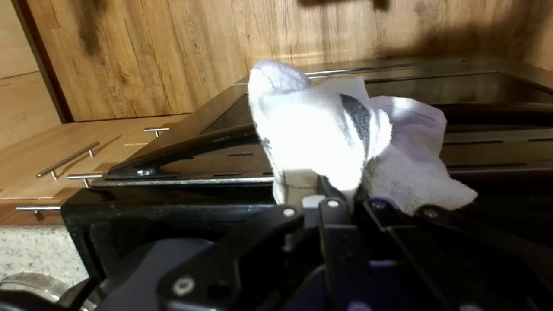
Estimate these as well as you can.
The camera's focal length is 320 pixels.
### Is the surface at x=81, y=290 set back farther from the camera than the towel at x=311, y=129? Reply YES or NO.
YES.

